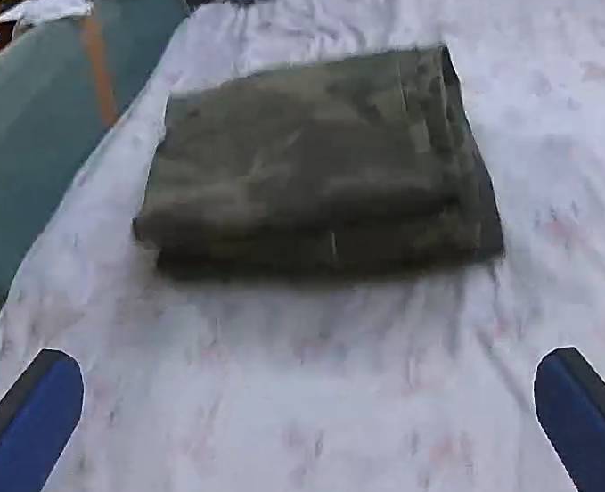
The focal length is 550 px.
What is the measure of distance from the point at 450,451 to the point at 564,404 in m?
0.277

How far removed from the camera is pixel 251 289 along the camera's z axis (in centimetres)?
50.6

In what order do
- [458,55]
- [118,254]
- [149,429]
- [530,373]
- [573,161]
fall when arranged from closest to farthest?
[530,373]
[149,429]
[573,161]
[118,254]
[458,55]

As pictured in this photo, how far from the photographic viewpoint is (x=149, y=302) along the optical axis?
524mm

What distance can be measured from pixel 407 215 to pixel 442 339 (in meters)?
0.102

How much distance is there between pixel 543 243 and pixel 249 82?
12.93 inches

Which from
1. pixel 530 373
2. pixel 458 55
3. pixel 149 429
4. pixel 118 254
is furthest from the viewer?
pixel 458 55

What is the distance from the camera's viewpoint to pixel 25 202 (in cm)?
61.4

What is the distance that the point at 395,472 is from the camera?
1.147 feet

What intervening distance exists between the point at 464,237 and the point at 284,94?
0.706 feet

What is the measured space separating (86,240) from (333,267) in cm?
30.2

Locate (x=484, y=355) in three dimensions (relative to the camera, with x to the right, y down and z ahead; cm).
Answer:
(13.6, 8.4, 39.2)

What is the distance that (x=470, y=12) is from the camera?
2.746ft

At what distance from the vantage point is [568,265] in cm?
41.5

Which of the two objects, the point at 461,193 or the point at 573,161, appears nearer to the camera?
the point at 461,193

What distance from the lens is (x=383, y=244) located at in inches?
17.52

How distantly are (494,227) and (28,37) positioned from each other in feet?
2.160

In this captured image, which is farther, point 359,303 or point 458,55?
point 458,55

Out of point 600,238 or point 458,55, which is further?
point 458,55

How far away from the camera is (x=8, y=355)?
0.508m

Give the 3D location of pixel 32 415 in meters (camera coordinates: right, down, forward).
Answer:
(-0.051, 0.033, 0.092)

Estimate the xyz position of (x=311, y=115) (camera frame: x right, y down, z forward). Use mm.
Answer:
(8, -116, 482)

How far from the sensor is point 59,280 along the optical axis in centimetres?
55.5
